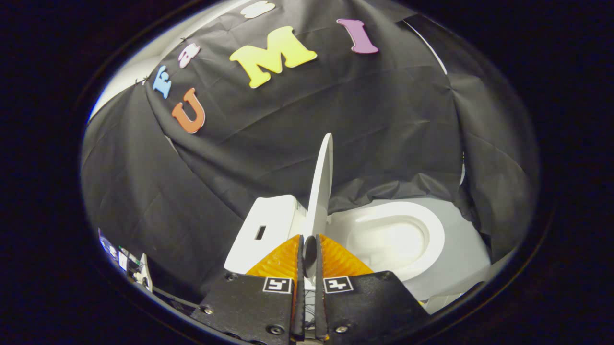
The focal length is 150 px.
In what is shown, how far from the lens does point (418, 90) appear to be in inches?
21.93

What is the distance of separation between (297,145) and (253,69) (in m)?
0.60

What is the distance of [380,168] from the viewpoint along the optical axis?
1005 mm

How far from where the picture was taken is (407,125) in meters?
0.76

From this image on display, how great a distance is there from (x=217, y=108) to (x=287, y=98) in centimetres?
46.9

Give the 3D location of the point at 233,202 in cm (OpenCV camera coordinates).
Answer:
(-67.6, 27.5, 120.1)

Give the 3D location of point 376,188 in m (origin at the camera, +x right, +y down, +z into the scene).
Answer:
(0.510, 0.123, 1.128)

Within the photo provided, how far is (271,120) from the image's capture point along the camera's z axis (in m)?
0.82

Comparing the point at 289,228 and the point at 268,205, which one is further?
the point at 268,205

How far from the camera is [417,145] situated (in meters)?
0.80

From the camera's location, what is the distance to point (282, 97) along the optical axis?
28.04 inches

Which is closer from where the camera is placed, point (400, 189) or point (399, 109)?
point (399, 109)

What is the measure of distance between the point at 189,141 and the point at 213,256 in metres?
1.09

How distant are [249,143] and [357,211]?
0.79 m

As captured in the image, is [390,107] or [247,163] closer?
[390,107]

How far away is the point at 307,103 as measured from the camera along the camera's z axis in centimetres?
73.9

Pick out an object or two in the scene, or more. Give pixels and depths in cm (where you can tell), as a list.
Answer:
- white oval toilet seat [434, 229]: 34.5 cm
- black cloth wall [374, 109]: 73.6 cm
- glossy white bowl [393, 242]: 43.3 cm
- thin white plastic toilet lid [322, 184]

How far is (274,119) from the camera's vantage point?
811mm
